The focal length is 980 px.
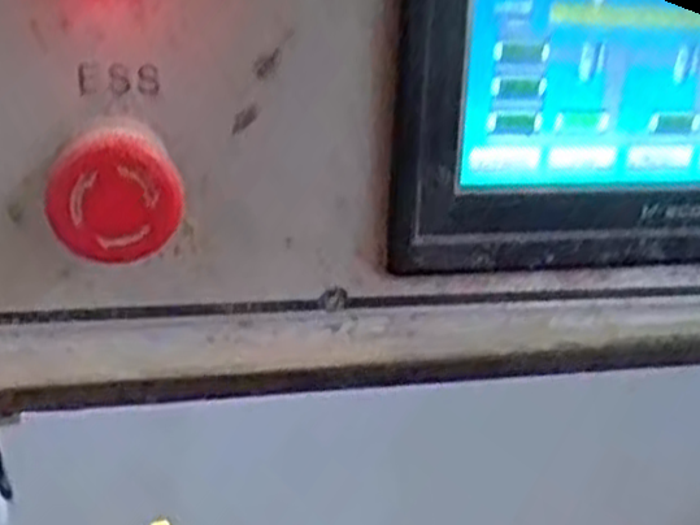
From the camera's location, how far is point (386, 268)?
31.0cm

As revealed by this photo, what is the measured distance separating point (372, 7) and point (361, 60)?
15mm

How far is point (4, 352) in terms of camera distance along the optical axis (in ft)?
0.969

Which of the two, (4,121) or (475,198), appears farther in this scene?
(475,198)

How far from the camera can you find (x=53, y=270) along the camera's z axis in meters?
0.290

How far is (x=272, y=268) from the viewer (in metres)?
0.308

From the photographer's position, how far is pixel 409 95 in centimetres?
29.1

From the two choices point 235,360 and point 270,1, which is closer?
point 270,1

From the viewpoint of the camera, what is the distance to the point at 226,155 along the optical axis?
29.1cm

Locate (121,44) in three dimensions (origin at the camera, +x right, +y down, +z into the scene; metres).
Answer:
(-0.063, -0.060, 0.272)

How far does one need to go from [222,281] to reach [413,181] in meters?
0.066

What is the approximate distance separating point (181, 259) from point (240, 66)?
0.060 metres

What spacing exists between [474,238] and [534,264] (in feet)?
0.082

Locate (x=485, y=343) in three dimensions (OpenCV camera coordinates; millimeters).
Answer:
(46, 27, 329)

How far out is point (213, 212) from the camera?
296 millimetres

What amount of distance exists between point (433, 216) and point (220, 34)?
0.084 meters

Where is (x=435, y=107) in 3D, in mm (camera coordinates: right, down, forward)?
(26, -47, 293)

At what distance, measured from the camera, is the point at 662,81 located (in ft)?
1.057

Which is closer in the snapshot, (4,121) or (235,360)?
(4,121)

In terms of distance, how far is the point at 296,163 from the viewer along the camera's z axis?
296 mm

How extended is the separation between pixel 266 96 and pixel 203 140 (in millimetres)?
23
